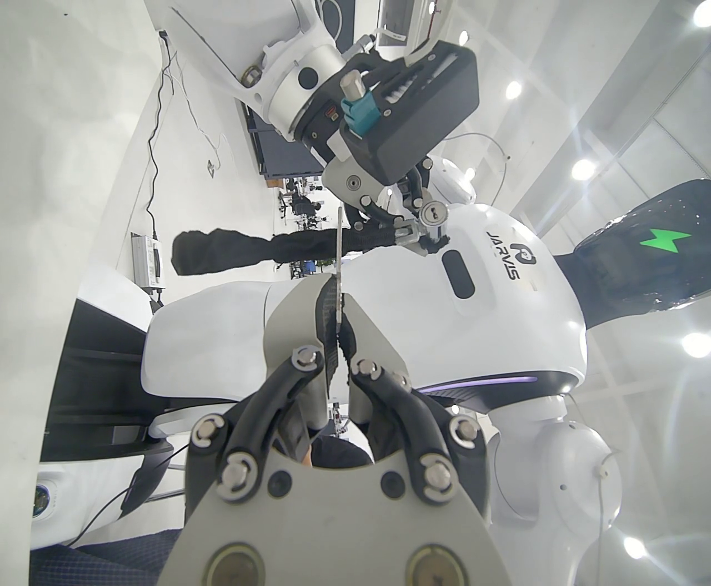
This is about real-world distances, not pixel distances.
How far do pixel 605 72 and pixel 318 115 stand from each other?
4495 millimetres

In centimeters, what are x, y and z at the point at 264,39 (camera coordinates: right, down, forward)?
(-5.2, -17.8, 17.3)

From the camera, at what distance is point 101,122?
0.298 metres

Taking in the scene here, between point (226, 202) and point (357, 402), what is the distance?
278.9 centimetres

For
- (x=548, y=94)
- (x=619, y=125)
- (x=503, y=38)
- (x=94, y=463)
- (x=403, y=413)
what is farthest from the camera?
(x=503, y=38)

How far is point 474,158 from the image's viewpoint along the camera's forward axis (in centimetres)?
473.2

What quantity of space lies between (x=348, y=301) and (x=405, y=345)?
8.84 inches

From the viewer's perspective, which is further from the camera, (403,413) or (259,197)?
(259,197)

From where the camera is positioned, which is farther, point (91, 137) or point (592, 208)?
point (592, 208)

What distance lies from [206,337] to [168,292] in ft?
4.355

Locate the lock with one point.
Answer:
(432, 212)

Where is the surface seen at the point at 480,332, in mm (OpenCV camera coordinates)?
(158, 39, 296)

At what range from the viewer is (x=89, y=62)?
276 mm

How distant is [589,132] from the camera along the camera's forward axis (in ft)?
9.953

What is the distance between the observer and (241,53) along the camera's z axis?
0.178m

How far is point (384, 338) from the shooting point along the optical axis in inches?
4.15

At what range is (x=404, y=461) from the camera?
2.51 inches

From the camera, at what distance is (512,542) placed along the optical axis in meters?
0.262

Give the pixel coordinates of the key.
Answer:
[339, 248]
